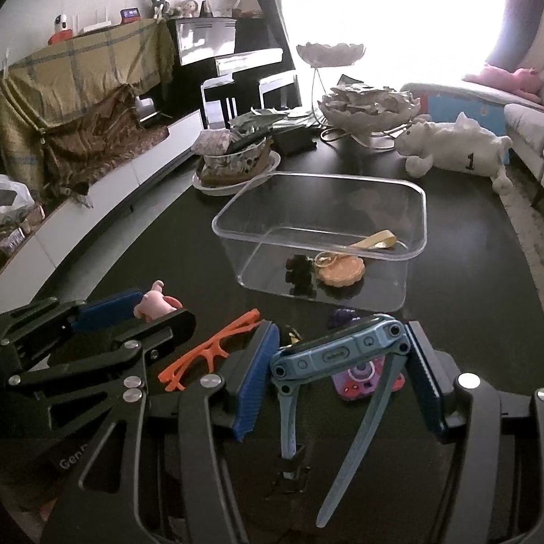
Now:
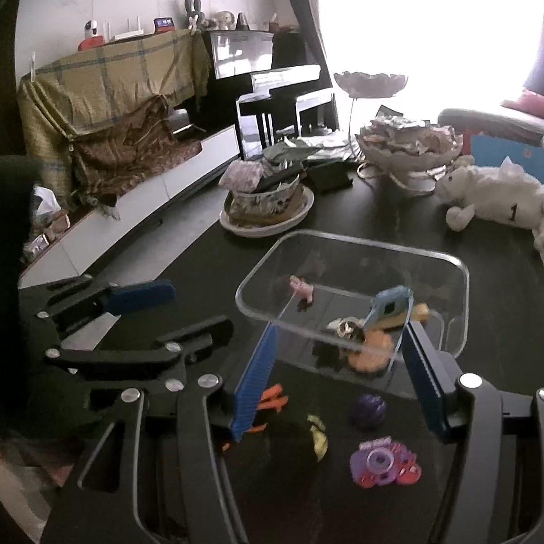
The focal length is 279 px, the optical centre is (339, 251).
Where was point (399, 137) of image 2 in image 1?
[358, 100]
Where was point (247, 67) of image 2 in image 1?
[211, 52]
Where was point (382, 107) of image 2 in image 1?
[343, 76]
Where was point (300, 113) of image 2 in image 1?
[263, 95]
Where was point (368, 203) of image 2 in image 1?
[332, 161]
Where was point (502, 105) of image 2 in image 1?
[464, 79]
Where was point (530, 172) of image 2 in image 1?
[485, 127]
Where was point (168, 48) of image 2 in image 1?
[134, 38]
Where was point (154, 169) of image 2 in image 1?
[124, 156]
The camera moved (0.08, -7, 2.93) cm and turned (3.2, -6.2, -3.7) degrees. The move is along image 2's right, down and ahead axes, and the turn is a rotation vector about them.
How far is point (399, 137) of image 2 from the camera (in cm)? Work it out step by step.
Match in image 1: (358, 100)
Lens distortion: too large to triangulate
Depth ≈ 63.2 cm
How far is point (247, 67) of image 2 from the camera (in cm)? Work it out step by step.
Match in image 1: (211, 52)
Lens distortion: too large to triangulate
Depth ≈ 176.2 cm
